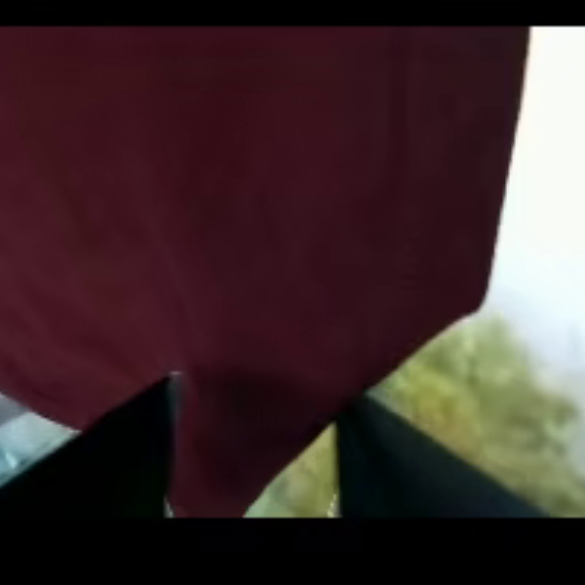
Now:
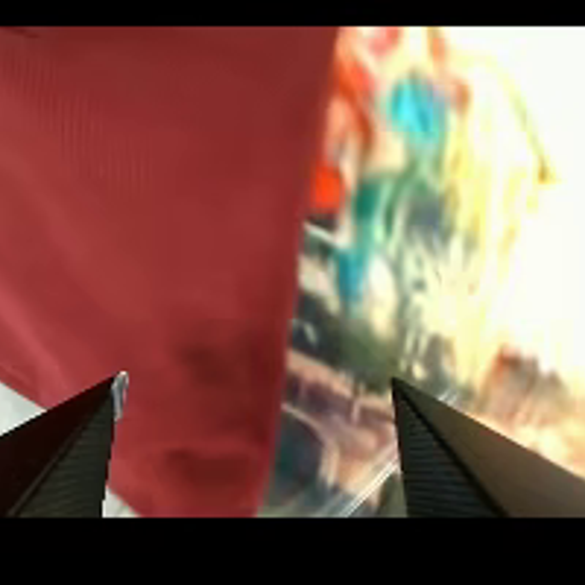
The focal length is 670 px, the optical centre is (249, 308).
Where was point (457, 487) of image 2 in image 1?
on the gripper
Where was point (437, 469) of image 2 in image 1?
on the gripper
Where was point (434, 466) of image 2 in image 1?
on the gripper
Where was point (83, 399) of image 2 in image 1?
on the gripper
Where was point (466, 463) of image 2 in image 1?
on the gripper
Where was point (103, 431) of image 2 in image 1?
on the gripper
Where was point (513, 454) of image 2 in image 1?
on the gripper
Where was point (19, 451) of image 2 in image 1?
on the gripper
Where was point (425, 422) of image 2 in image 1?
on the gripper
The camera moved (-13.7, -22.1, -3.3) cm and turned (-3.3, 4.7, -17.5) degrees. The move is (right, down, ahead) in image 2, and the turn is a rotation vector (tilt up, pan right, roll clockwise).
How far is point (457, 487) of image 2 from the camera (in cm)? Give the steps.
In image 1: it moves with the camera, so can't triangulate
Estimated depth ~ 15.1 cm
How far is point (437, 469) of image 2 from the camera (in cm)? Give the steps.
In image 1: it moves with the camera, so can't triangulate
Estimated depth ~ 16.2 cm
